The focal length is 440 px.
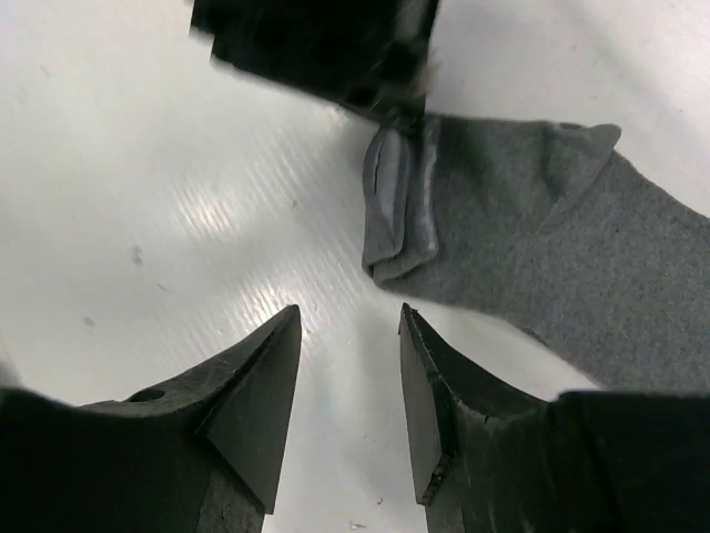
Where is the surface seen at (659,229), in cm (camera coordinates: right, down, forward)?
(13.3, -1.6, 19.4)

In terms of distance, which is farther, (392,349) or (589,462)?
(392,349)

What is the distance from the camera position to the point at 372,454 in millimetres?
193

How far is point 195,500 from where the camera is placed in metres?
0.066

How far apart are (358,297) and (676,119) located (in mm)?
167

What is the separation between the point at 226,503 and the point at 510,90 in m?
0.204

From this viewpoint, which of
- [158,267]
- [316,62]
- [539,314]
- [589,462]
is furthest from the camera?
[158,267]

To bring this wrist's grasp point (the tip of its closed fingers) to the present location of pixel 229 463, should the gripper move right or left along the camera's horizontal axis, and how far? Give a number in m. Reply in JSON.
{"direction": "left", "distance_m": 0.018}

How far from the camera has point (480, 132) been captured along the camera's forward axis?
206 mm

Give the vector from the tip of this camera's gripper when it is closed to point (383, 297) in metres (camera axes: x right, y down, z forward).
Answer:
(0.014, -0.003, 0.052)

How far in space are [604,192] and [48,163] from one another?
0.909 feet

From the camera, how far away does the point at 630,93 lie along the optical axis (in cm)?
20.2

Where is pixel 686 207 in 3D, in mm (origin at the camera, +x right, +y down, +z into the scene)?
(145, -26, 194)

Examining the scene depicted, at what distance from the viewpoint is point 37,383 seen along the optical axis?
21.2cm

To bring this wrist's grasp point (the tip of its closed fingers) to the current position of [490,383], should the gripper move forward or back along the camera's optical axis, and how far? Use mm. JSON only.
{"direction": "back", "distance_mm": 65}

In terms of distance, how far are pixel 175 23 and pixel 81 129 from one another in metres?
0.074

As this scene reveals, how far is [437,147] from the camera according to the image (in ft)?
0.680

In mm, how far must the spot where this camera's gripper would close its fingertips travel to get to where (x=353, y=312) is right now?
53

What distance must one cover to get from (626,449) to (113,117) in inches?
10.28

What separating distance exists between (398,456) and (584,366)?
9.0cm

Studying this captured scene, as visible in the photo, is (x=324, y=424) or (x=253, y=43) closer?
(x=253, y=43)

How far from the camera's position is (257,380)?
0.312 feet

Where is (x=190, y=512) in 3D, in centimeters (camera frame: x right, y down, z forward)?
(-2.7, 3.8, 6.6)

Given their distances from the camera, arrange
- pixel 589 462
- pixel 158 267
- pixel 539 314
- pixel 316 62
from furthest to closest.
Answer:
1. pixel 158 267
2. pixel 539 314
3. pixel 316 62
4. pixel 589 462

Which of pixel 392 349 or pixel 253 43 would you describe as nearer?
pixel 253 43

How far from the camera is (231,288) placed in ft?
0.684

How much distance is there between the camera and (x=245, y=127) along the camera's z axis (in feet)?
0.714
